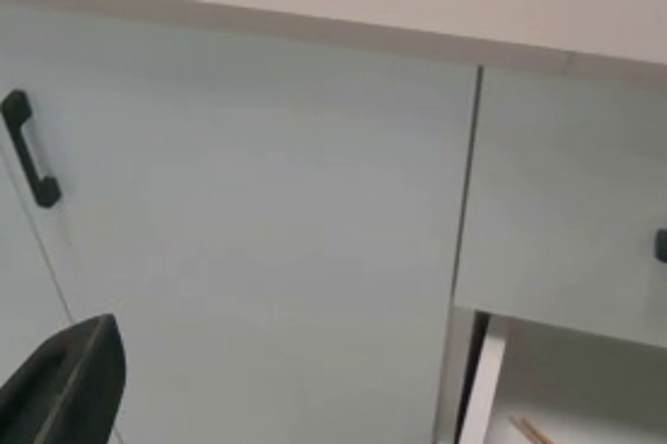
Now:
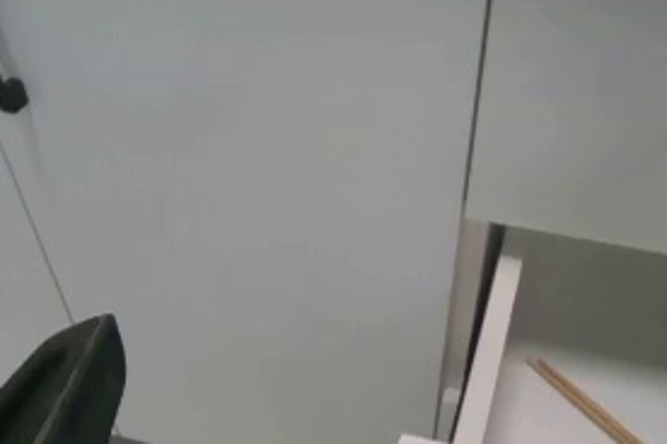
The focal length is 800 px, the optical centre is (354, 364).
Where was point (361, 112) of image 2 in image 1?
[361, 217]
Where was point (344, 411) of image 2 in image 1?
out of view
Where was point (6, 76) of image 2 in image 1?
[42, 174]
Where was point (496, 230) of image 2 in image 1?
[482, 315]
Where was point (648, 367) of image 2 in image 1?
[622, 426]
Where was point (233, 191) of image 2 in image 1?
[245, 276]
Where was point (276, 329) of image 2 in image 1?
[283, 389]
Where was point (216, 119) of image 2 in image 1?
[231, 217]
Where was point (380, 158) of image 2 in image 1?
[378, 254]
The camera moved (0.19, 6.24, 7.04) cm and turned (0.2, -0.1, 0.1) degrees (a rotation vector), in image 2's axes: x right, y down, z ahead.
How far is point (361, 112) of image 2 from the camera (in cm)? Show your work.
In image 1: (361, 217)
Lens distortion: small
Without the rotation = (361, 217) rotated by (-0.2, 0.1, -0.1) degrees = (362, 220)
Shift in y = 220 − 112 = 108 px
Pixels from centre = 220 − 364 = -144 px
Depth = (focal length × move down − pixels from centre × move ahead) ÷ shift = (800 × 6.24 − (-144) × 7.04) ÷ 108 = (4992 − (-1013.76)) ÷ 108 = 6005.76 ÷ 108 = 55.6 cm
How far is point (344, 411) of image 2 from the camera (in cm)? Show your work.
In image 1: out of view, so can't triangulate
Depth by eye ≈ 81.8 cm
